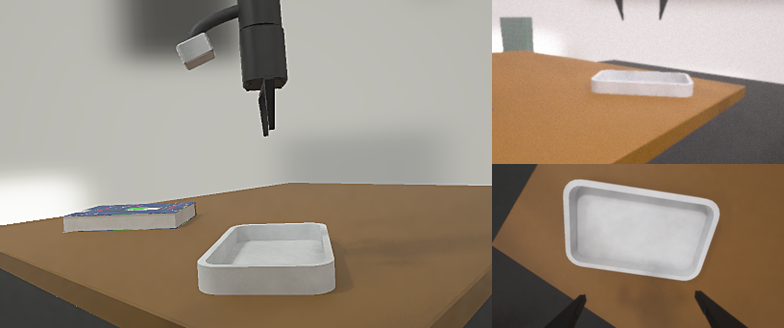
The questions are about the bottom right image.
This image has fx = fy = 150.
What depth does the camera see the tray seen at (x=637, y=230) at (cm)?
The range from the camera to the tray seen at (x=637, y=230) is 23.7 centimeters.
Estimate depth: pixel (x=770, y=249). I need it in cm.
From the viewpoint of this photo, pixel (x=770, y=249) is 24.6 centimeters away.
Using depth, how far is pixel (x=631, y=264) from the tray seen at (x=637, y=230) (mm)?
The 3D distance between pixel (x=631, y=264) and the tray seen at (x=637, y=230) comes to 60 millimeters.
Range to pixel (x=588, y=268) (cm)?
The depth of pixel (x=588, y=268) is 27.1 centimeters.
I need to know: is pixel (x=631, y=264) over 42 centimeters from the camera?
no
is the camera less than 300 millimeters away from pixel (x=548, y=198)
yes
